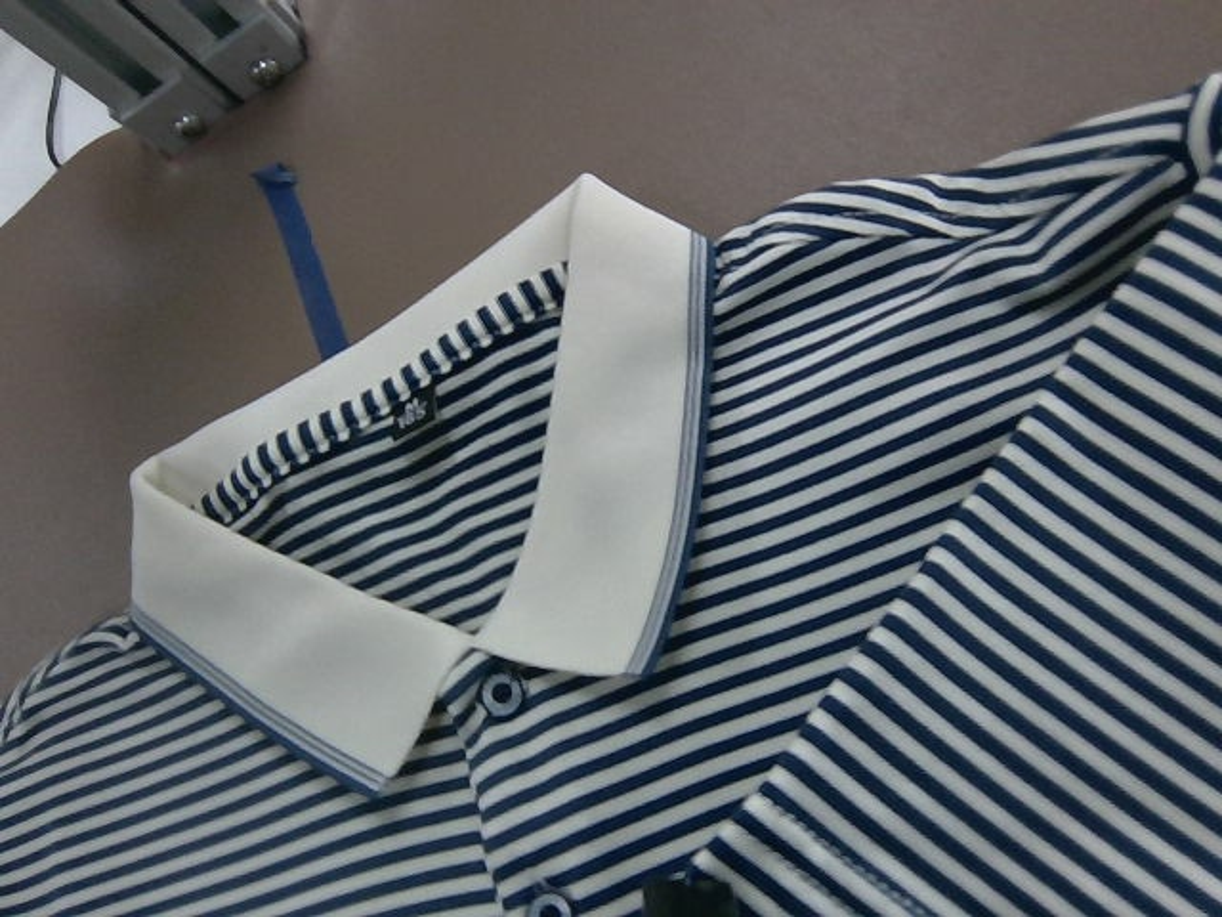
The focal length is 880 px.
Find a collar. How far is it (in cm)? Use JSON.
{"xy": [337, 669], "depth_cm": 23.3}
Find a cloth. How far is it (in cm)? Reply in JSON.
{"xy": [770, 558], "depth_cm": 21.0}
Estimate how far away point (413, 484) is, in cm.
24.9
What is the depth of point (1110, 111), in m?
0.212
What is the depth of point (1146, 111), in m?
0.204
